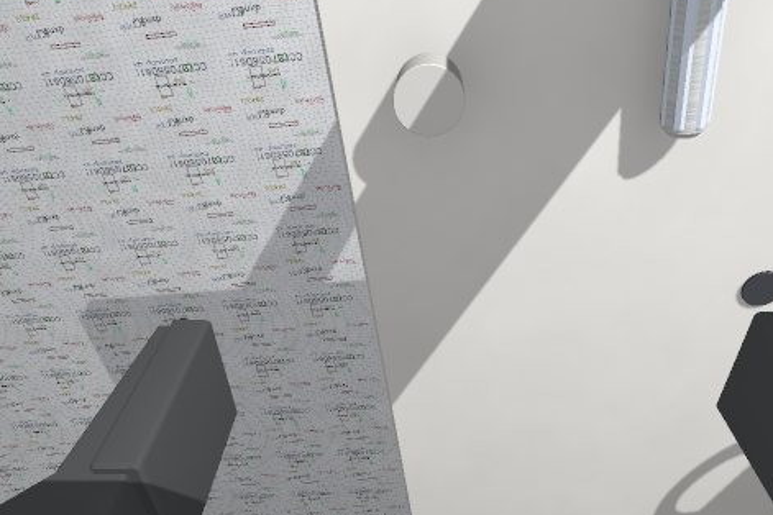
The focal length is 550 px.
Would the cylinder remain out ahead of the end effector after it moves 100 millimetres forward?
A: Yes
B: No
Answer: A
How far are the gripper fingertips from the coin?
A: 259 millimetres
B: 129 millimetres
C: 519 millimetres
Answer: A
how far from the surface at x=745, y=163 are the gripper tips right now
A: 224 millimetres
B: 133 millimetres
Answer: A
